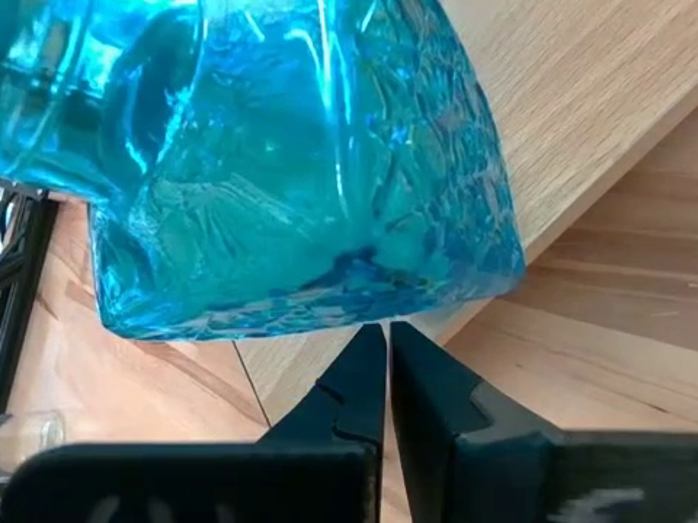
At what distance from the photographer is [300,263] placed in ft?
0.24

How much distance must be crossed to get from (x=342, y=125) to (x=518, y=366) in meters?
0.14

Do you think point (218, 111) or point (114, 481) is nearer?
point (114, 481)

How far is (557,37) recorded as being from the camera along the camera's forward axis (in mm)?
139

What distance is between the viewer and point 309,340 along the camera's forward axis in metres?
0.18

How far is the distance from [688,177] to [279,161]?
0.472 ft

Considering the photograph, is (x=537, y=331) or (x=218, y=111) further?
(x=537, y=331)

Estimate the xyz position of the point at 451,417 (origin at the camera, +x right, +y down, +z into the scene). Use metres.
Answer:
(0.014, 0.021, 0.064)

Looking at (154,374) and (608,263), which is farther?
(154,374)

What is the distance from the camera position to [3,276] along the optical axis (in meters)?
0.50

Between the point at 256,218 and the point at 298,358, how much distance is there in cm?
12.1

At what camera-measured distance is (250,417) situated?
0.26 meters

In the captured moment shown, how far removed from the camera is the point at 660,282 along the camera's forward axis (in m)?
0.15

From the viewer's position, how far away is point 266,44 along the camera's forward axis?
6.8 cm

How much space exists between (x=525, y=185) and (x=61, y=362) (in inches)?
18.14

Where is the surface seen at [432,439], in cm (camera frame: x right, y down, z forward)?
(1.2, 2.6, 6.8)

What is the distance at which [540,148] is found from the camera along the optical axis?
0.449 feet
